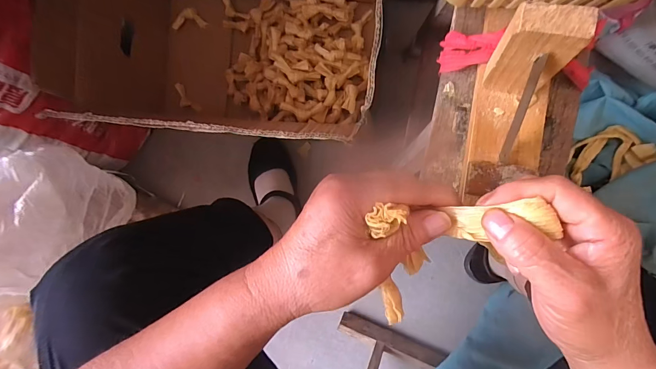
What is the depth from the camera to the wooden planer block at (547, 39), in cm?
24.7
